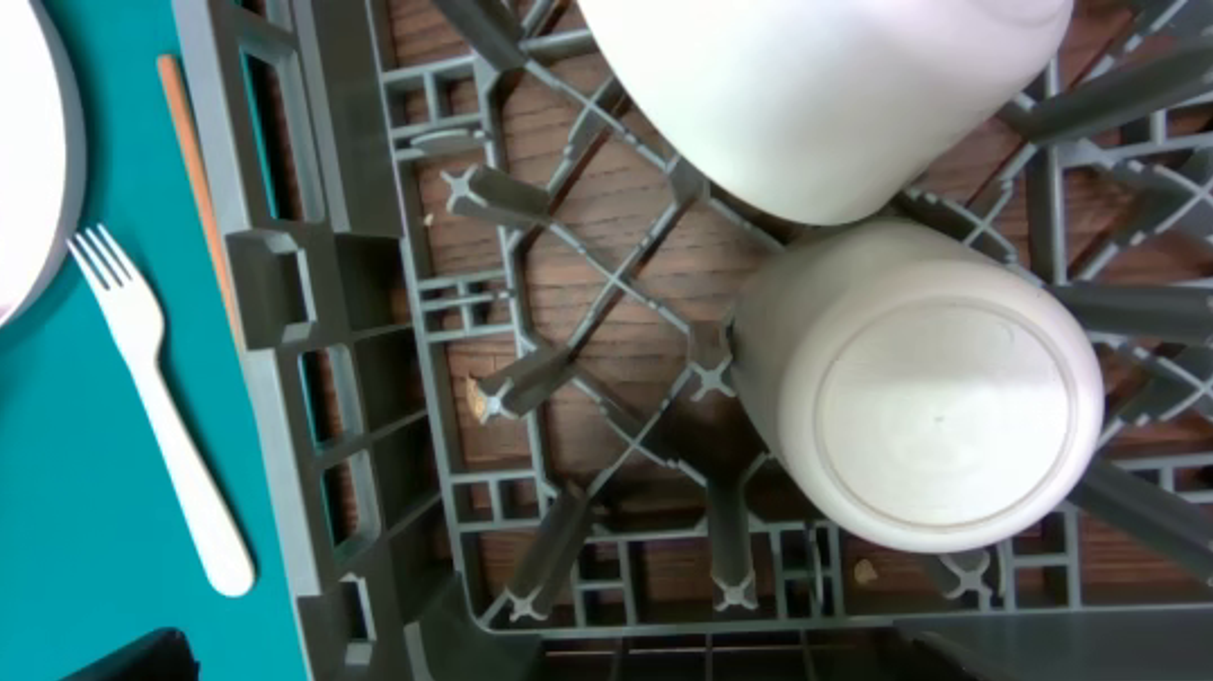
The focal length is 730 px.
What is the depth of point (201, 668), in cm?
32.9
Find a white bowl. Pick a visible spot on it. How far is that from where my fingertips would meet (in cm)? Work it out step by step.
Where the fingertips would meet: at (541, 671), depth ≈ 9.5 cm
White bowl: at (918, 373), depth ≈ 13.3 cm
Ahead = object depth - fingertip depth = 13.3 - 9.5 = 3.8 cm
Right of the fingertips ≈ 6.9 cm
Down from the fingertips ≈ -4.0 cm
Distance = sqrt(ahead^2 + right^2 + down^2) = sqrt(3.8^2 + 6.9^2 + (-4.0)^2) = 8.8 cm
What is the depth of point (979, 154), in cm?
22.2
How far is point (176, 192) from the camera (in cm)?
28.7
